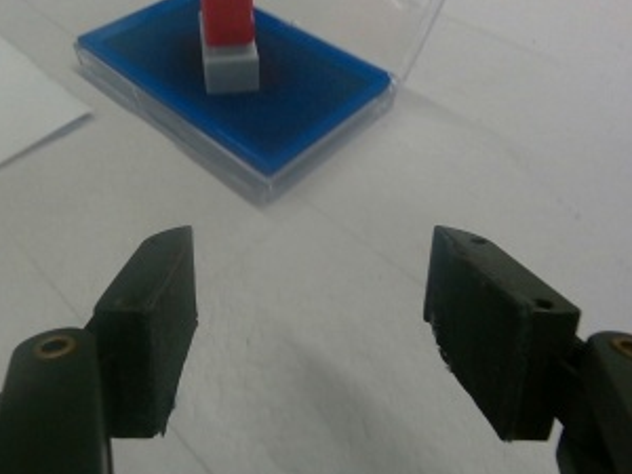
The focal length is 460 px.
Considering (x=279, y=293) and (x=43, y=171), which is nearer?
(x=279, y=293)

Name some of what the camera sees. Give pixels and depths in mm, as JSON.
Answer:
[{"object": "blue tray", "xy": [321, 100], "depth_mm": 200}]

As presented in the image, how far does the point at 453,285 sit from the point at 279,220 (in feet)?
0.311

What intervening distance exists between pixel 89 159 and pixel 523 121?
0.654ft

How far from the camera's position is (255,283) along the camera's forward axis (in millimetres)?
160

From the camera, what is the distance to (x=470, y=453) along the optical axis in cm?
13.5

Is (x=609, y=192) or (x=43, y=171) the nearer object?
(x=43, y=171)

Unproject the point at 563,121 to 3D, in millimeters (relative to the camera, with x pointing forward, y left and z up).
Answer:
(228, -116, 55)

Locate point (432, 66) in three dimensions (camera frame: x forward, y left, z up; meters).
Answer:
(0.247, -0.061, 0.090)

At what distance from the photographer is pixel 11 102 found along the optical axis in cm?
20.3

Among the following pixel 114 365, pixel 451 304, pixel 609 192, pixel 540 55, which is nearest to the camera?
pixel 114 365

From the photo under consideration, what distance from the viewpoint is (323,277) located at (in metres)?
0.164

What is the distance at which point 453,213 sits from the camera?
18.8cm

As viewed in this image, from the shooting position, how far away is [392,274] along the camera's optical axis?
0.550 ft

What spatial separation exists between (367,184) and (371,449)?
102 millimetres

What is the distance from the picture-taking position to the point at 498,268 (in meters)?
0.086

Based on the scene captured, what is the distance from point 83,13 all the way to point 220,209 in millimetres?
177

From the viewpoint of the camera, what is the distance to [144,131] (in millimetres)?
200
